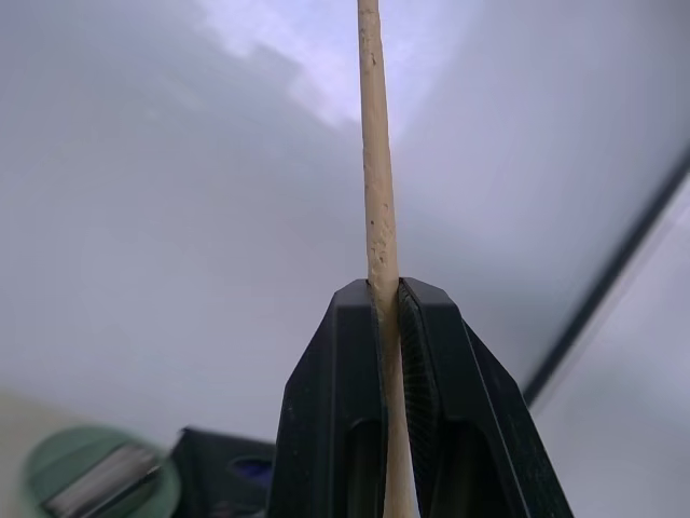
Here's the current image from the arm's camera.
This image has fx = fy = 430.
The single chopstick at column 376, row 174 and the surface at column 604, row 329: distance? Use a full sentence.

The vector from the single chopstick at column 376, row 174 to the surface at column 604, row 329 has a length of 86.9 cm.

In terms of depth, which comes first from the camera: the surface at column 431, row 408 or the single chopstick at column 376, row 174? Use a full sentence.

Looking at the surface at column 431, row 408 and the single chopstick at column 376, row 174, what sits nearer the lens is the surface at column 431, row 408.

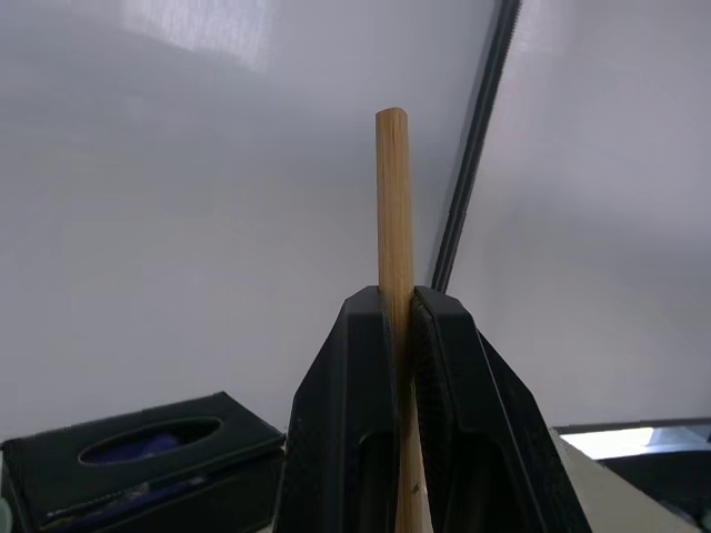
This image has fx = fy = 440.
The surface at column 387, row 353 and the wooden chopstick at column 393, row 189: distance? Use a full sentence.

The vector from the surface at column 387, row 353 to the wooden chopstick at column 393, row 189 has a length of 4.5 cm.

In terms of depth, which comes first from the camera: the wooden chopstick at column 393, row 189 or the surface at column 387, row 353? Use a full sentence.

Looking at the wooden chopstick at column 393, row 189 and the surface at column 387, row 353, what sits nearer the lens is the surface at column 387, row 353.

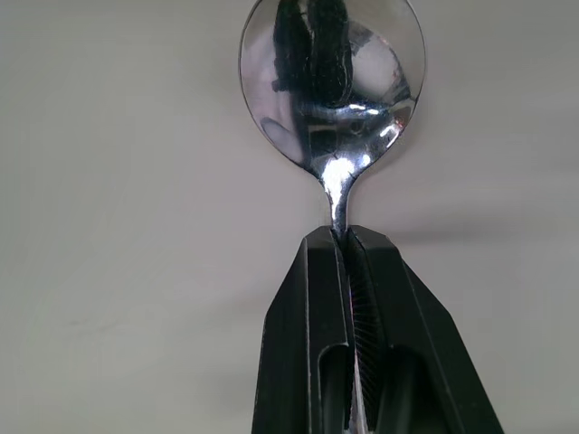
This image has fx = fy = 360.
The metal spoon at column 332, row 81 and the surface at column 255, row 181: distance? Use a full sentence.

The vector from the metal spoon at column 332, row 81 to the surface at column 255, row 181 has a length of 3.5 cm.

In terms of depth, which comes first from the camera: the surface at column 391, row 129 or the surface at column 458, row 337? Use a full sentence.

Looking at the surface at column 391, row 129 and the surface at column 458, row 337, what sits nearer the lens is the surface at column 458, row 337.

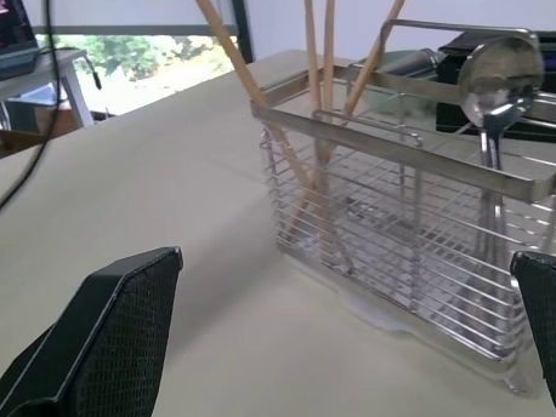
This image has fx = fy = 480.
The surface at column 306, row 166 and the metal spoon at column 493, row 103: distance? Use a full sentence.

The vector from the surface at column 306, row 166 to the metal spoon at column 493, row 103 has a length of 12.1 cm.

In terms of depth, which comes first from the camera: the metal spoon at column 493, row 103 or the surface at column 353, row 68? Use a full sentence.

Looking at the metal spoon at column 493, row 103 and the surface at column 353, row 68, what sits nearer the lens is the metal spoon at column 493, row 103.

